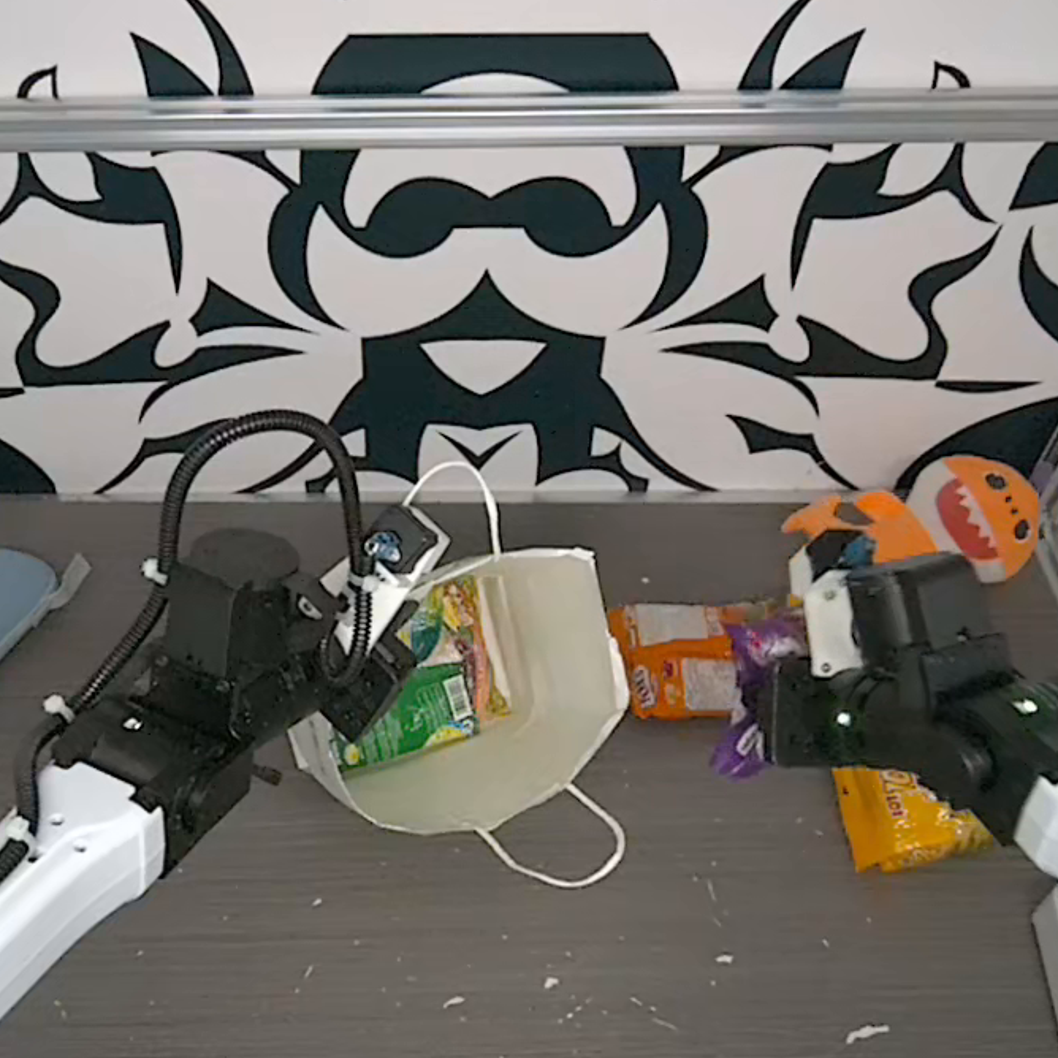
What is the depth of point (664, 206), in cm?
104.1
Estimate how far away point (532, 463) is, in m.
1.257
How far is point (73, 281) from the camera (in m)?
1.082
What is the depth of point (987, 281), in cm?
108.8
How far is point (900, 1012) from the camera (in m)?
0.881
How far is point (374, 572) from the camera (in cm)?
67.1
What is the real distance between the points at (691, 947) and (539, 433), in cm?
54.5
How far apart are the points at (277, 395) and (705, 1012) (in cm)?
69.1
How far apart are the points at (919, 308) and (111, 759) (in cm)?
88.7
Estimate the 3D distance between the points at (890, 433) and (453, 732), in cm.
57.0
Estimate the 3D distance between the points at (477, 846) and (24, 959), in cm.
33.8
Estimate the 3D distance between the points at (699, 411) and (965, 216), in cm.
29.1
